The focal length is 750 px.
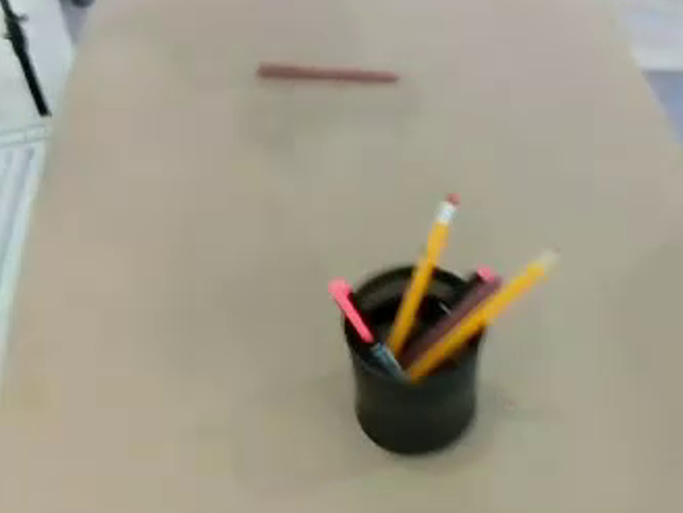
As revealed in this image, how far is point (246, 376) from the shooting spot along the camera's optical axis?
20.86 inches

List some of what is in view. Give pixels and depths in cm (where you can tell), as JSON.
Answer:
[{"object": "black mesh pen holder", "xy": [416, 364]}, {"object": "pink-tipped black marker", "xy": [353, 314], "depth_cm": 41.8}, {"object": "reddish-brown pencil", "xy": [329, 75], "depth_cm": 74.5}]

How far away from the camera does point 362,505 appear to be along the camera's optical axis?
45.9 cm

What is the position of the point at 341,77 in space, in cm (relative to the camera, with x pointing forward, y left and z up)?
(74.2, 0.2, 17.8)

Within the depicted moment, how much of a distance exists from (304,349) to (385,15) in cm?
44.0

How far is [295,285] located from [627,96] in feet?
1.25

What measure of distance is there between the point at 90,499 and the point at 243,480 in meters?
0.11

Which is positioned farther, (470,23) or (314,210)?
(470,23)

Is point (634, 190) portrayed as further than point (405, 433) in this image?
Yes

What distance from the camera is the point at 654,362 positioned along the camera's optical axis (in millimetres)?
505

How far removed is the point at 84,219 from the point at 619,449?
0.48m

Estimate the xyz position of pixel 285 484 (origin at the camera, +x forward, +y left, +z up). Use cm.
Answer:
(47.4, 3.8, -14.7)

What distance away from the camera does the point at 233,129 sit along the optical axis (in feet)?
2.32

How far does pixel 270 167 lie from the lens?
668 millimetres

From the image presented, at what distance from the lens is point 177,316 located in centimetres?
57.0

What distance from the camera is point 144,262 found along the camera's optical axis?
60.9 cm

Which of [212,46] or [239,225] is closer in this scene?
[239,225]

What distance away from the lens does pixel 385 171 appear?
0.65m
